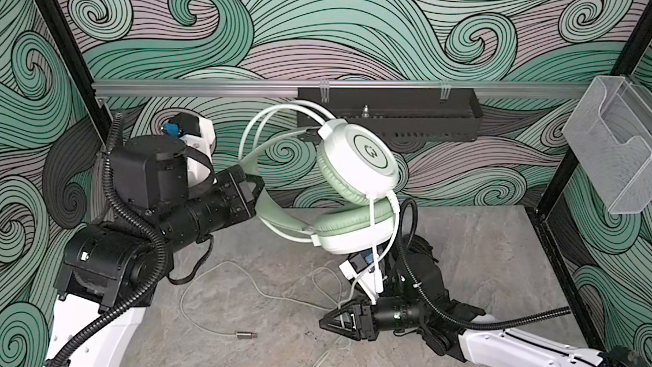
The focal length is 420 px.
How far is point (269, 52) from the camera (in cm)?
94.3
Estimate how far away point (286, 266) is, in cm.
111.3
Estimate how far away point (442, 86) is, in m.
0.973
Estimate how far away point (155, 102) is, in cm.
102.8
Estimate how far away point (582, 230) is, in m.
1.123
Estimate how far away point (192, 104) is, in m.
1.035
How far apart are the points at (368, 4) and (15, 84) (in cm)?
69.0
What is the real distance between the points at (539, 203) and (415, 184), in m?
0.389
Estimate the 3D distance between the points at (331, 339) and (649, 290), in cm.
69.1
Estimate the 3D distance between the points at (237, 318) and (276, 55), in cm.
61.7
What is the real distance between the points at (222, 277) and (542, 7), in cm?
95.0
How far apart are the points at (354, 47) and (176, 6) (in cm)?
38.0
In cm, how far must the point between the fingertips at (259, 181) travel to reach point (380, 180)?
20.9
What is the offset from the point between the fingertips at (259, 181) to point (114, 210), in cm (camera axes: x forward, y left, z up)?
-18.9, 11.5, -5.7
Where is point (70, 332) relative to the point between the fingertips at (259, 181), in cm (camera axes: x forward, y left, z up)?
-23.4, 13.1, -17.0
